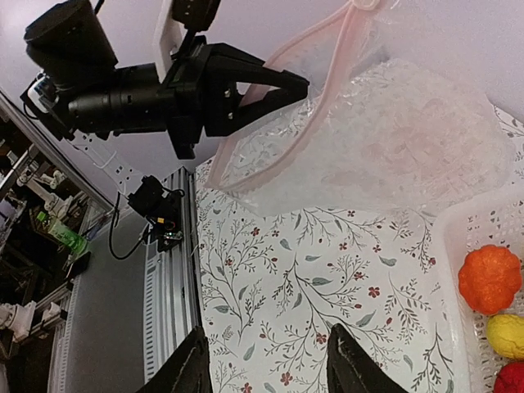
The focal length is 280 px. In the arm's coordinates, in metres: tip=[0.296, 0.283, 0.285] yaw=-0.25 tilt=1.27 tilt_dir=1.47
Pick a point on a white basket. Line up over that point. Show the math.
White basket: pixel (463, 237)
Going straight down, the gripper lands at: (370, 382)
Offset right in the picture ≈ 0.151 m
Offset up in the picture ≈ 0.120 m
Picture right, in the arm's axes = (cos(yaw), sin(yaw)) = (cos(-0.25), sin(-0.25)) = (0.969, -0.247)
Picture up, in the arm's axes = (-sin(yaw), cos(yaw)) = (0.247, 0.969)
Move = offset right · picture right + offset up · picture up = 0.151 · (0.969, -0.247) + 0.120 · (0.247, 0.969) = (0.176, 0.079) m
Goal = tip + move = (0.296, 0.283) + (0.176, 0.079) = (0.472, 0.362) m
Length of the move = √(0.176² + 0.079²) = 0.193 m
Lined up already (within 0.02 m)? 0.193 ≥ 0.02, so no
